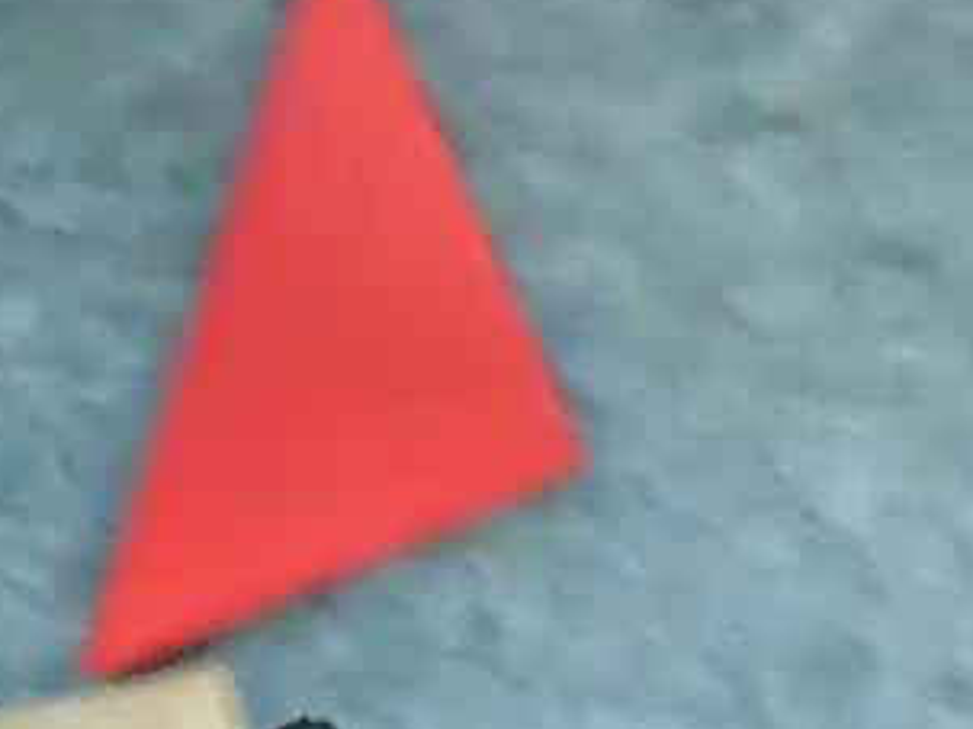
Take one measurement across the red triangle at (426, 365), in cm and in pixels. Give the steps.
Actual size ~ 4.8 cm
Edge pixels: (199, 291), (568, 411)
Size in pixels = sqrt((568 - 199)**2 + (411 - 291)**2) = 388 px
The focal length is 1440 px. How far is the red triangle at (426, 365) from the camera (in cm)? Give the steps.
Depth = focal length * actual size / size in pixels = 1440 * 4.8 / 388 = 17.8 cm
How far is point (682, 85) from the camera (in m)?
0.170
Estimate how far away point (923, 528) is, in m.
0.171
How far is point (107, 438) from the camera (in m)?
0.182
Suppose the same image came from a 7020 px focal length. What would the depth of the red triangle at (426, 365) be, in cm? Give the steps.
Depth = focal length * actual size / size in pixels = 7020 * 4.8 / 388 = 86.8 cm
